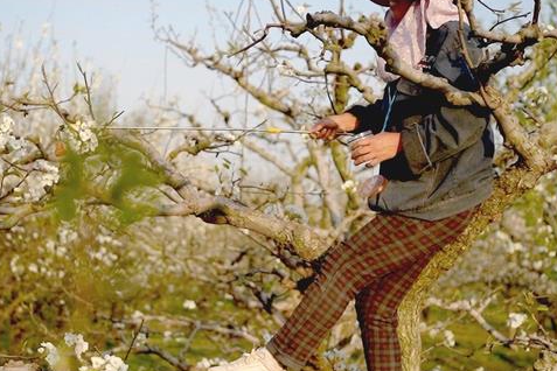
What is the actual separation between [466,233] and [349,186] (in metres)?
4.89

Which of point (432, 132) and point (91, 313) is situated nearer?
point (91, 313)

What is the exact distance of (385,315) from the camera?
485cm

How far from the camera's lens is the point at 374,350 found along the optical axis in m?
4.89

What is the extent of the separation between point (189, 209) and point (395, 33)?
890 mm

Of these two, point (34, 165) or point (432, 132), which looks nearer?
point (432, 132)

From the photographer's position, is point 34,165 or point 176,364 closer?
point 34,165

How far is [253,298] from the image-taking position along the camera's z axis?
11.9 meters

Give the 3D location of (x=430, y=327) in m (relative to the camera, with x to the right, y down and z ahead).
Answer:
(0.99, 0.93, 10.21)

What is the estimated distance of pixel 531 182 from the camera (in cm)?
501

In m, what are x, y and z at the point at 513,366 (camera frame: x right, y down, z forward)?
(2.69, 2.08, 17.93)

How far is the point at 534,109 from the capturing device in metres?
12.2

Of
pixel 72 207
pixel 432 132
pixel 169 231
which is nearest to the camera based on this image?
pixel 72 207

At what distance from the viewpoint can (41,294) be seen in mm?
14806

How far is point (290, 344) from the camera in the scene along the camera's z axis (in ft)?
15.5

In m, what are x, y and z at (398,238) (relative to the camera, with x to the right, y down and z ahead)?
(0.36, 0.16, 4.64)

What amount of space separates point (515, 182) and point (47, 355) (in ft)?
5.75

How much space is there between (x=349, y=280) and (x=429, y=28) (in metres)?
0.81

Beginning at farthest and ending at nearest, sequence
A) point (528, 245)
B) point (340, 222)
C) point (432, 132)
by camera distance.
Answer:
point (528, 245), point (340, 222), point (432, 132)

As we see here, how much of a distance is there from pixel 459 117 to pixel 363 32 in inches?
28.8

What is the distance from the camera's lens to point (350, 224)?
11324 mm

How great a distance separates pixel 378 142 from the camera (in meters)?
4.62

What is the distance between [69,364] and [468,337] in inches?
785
